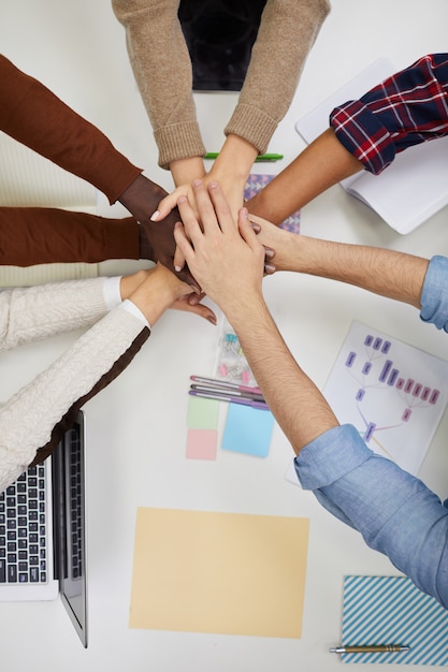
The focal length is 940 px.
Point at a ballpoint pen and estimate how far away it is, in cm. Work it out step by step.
Pixel: (370, 649)
Opposite edges: (329, 649), (409, 647)
Span in the image = sqrt((409 - 329)**2 + (649 - 647)**2) = 80 px
Physical span ~ 13.9 cm
Distance from the camera = focal length * physical span / span in the image = 940 * 13.9 / 80 = 163.3 cm
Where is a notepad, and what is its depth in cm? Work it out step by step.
Pixel: (219, 572)
Opposite edges: (133, 568), (303, 579)
Span in the image = sqrt((303 - 133)**2 + (579 - 568)**2) = 170 px
Physical span ~ 29.6 cm
Distance from the camera = focal length * physical span / span in the image = 940 * 29.6 / 170 = 163.7 cm
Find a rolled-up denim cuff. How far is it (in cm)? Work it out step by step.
Pixel: (330, 456)
Opposite edges: (298, 478), (361, 438)
Span in the image = sqrt((361 - 298)**2 + (478 - 438)**2) = 75 px
Physical span ~ 10.7 cm
Distance from the camera = focal length * physical span / span in the image = 940 * 10.7 / 75 = 134.1 cm
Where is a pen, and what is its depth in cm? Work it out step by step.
Pixel: (257, 160)
Opposite edges: (205, 155), (283, 157)
Span in the image = sqrt((283 - 205)**2 + (157 - 155)**2) = 78 px
Physical span ~ 13.7 cm
Distance from the camera = focal length * physical span / span in the image = 940 * 13.7 / 78 = 165.1 cm
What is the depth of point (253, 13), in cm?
166.2
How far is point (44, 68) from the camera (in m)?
1.669
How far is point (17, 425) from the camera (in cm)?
150.6
